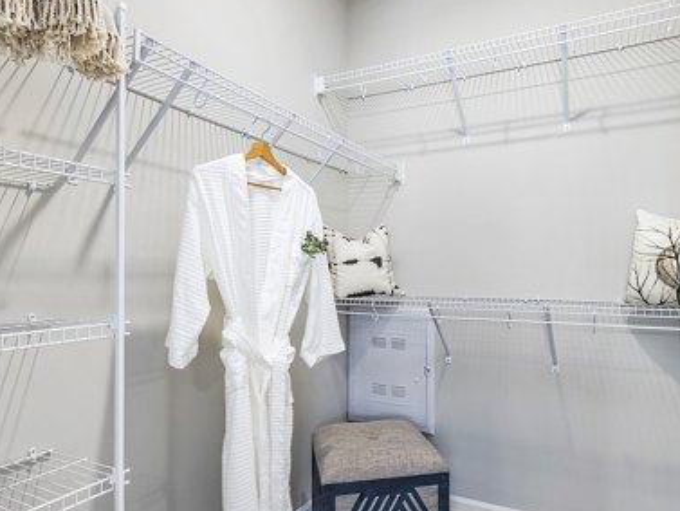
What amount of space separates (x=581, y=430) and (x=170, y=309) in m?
1.72

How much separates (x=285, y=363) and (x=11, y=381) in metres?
0.71

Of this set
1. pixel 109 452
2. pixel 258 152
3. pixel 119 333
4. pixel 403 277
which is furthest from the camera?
pixel 403 277

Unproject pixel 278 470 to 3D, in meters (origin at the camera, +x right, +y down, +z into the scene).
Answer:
(-0.20, 0.71, 1.52)

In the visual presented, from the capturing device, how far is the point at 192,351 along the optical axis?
4.55ft

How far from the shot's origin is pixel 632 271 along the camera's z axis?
5.28 ft

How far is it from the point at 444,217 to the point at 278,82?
3.18ft

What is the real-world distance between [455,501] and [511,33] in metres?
2.22

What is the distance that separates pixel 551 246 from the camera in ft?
6.45

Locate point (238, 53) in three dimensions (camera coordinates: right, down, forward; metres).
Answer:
(-0.38, -0.77, 1.90)

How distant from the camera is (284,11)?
214 centimetres

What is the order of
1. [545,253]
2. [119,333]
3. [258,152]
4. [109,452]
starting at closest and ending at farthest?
[119,333] < [109,452] < [258,152] < [545,253]

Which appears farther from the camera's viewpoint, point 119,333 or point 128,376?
point 128,376

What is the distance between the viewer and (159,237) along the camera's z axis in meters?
1.58

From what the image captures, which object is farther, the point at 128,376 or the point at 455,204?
the point at 455,204

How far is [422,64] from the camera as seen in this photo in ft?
7.47

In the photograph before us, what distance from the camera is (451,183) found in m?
2.24

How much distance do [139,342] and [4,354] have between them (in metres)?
0.36

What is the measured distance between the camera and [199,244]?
145cm

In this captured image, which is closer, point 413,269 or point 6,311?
point 6,311

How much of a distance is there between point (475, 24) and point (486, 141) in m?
0.56

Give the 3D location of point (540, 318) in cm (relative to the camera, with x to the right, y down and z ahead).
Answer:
(90, 28, 197)

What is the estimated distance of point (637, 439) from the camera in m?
1.74
